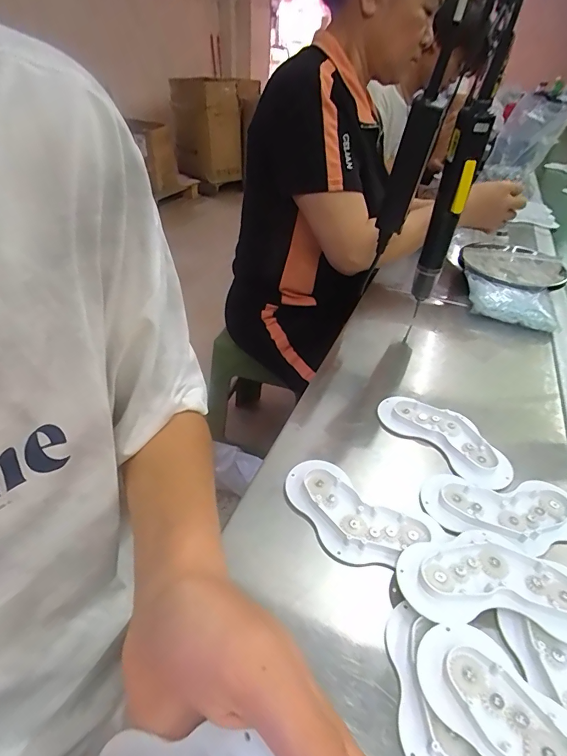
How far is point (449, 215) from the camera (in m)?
0.513
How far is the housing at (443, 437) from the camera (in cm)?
45.7
